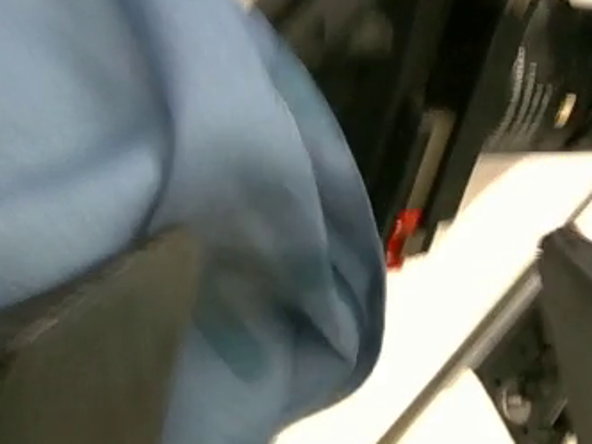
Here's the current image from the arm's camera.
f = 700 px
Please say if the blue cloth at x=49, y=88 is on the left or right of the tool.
left
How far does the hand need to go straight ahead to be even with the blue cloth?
1.9 centimeters
